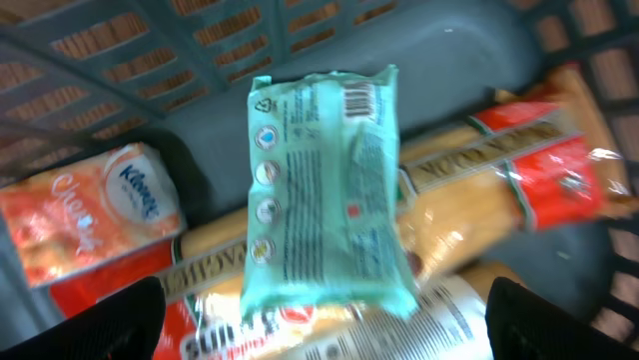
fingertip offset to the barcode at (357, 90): Right by 1.9 centimeters, then up by 4.1 centimeters, then forward by 9.6 centimeters
